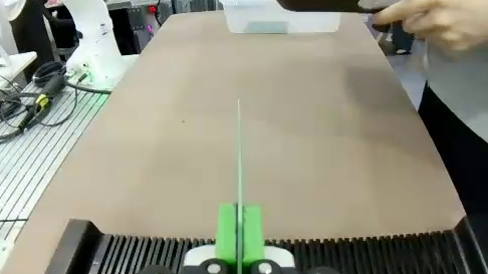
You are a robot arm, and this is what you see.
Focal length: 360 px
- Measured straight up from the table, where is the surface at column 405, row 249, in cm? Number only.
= 1.7
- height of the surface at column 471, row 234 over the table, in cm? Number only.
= 3.7
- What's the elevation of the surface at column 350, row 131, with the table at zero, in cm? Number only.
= 0.0
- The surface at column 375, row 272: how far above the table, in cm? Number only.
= 1.7
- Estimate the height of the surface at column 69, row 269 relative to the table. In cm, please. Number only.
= 4.4
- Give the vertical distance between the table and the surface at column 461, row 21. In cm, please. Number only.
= 22.6
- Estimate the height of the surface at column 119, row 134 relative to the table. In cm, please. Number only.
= 0.0
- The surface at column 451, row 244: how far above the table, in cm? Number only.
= 1.9
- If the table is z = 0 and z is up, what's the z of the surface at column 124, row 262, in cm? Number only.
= 2.2
